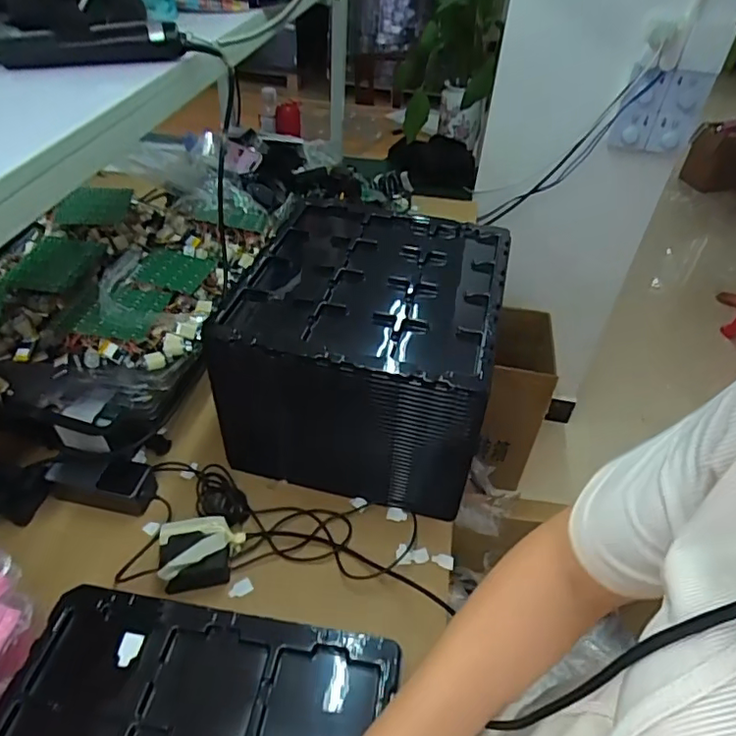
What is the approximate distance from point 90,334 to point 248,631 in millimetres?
415

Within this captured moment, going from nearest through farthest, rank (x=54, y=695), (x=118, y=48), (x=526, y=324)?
(x=54, y=695), (x=118, y=48), (x=526, y=324)

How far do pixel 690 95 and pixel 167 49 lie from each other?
1000 millimetres

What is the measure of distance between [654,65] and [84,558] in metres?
1.270

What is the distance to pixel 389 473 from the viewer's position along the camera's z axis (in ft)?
2.366

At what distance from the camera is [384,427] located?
0.666 metres

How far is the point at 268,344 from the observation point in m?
0.612

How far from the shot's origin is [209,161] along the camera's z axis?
3.540ft

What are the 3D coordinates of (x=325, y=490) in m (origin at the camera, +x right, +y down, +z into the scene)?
(-0.059, 0.170, 0.770)

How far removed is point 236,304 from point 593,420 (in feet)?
4.806

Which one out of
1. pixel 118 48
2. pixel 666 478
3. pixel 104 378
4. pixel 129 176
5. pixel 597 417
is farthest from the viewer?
pixel 597 417

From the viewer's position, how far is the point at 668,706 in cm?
22.0

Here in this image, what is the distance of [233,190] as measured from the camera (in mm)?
1055

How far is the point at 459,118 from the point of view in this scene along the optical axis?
4.635 ft

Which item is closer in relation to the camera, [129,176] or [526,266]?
[129,176]

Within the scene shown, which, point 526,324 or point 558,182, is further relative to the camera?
point 526,324

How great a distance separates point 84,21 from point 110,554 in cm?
61.9

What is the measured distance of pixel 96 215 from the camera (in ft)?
2.961

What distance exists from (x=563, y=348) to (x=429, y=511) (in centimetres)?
105.4

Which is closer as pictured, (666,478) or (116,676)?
(666,478)

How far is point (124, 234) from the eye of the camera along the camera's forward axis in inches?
34.84

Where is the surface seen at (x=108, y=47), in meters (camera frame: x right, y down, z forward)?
(-0.286, -0.353, 0.610)

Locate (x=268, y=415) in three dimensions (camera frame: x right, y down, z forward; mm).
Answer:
(-126, 60, 701)
